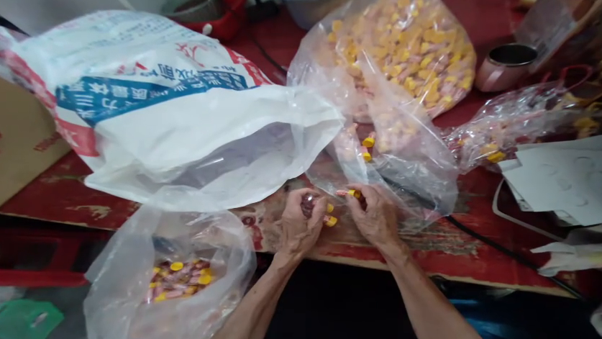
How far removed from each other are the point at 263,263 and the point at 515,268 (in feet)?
1.32

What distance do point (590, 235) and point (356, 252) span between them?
332mm

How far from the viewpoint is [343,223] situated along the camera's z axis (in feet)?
1.28

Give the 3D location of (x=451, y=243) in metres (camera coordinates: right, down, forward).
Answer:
(0.241, 0.155, 0.324)

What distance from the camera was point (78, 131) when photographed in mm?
413

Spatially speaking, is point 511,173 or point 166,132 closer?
point 511,173

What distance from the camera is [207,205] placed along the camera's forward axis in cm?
40.8

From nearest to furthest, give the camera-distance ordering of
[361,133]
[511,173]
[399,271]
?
[399,271] < [511,173] < [361,133]

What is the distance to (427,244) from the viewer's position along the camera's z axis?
33.2cm

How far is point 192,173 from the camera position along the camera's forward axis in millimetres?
516

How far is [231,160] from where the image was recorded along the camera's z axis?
54.1 cm

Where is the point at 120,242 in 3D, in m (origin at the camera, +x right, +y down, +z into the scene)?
(-0.289, 0.155, 0.352)

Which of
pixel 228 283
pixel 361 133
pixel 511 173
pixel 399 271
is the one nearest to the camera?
pixel 399 271

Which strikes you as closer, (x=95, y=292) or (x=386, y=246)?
(x=386, y=246)

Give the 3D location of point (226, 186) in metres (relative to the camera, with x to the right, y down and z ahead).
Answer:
(-0.158, 0.051, 0.486)

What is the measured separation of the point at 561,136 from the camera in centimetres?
38.5

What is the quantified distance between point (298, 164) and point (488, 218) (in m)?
0.35

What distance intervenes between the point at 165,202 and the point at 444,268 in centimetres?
48.3

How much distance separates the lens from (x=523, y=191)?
0.975 feet

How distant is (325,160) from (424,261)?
30.6 cm

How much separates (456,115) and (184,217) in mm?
602

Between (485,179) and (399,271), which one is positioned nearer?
(399,271)

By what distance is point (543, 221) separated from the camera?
12.27 inches
